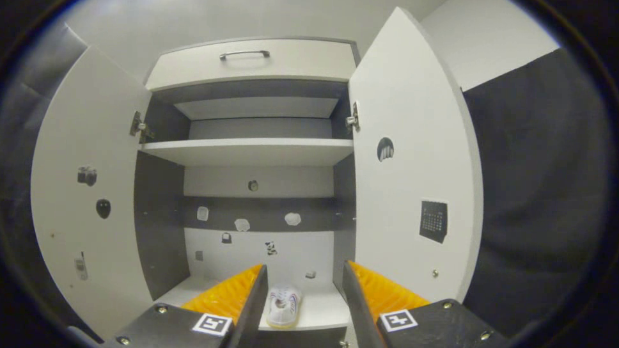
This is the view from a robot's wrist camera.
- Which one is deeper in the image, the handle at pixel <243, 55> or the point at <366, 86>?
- Looks like the handle at pixel <243, 55>.
